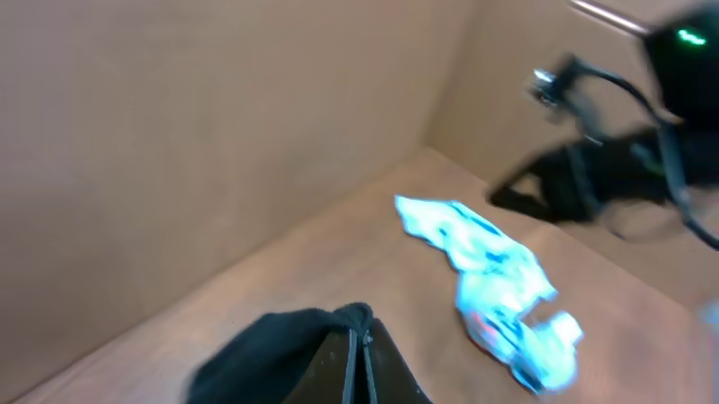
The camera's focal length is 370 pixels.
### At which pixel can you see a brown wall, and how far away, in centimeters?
x=226, y=135, 46.1 cm

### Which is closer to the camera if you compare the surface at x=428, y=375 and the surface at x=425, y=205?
surface at x=428, y=375

